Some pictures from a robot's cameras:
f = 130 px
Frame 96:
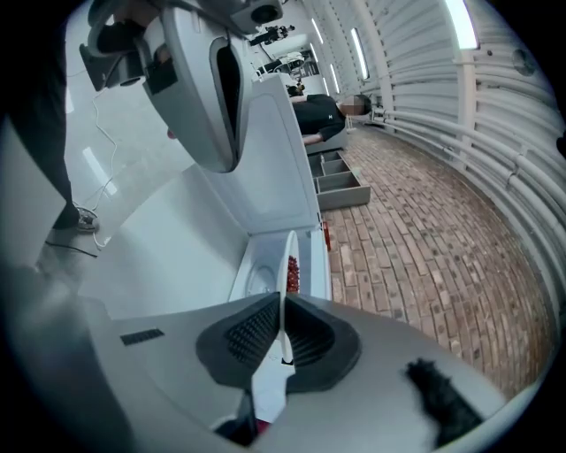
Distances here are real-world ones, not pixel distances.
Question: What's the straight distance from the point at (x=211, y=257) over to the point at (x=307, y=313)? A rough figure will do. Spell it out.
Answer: thirty centimetres

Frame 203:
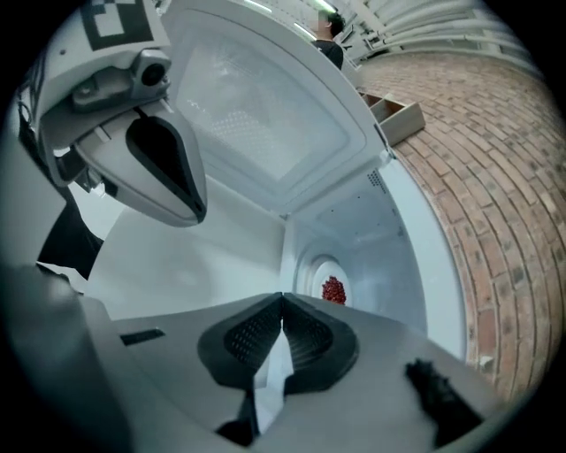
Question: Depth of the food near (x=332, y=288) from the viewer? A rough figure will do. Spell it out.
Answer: twenty-six centimetres

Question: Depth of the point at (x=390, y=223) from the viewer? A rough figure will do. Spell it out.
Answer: twenty-seven centimetres

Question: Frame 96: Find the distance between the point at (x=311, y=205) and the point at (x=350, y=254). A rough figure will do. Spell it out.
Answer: forty-four centimetres

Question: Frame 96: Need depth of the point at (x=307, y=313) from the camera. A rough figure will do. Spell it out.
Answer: seven centimetres

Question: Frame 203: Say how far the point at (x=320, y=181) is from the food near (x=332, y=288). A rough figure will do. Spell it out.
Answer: twenty-one centimetres

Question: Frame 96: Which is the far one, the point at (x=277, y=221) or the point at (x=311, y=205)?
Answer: the point at (x=277, y=221)

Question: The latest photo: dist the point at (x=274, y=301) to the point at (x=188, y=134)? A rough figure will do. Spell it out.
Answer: sixteen centimetres

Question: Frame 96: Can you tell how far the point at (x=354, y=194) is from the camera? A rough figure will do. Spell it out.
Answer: seventy-eight centimetres

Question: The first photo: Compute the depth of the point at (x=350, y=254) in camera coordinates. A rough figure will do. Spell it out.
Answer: sixty-two centimetres

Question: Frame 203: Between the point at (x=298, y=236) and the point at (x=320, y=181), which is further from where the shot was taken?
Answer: the point at (x=298, y=236)

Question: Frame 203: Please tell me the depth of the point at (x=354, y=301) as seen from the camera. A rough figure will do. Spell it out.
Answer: thirty-three centimetres

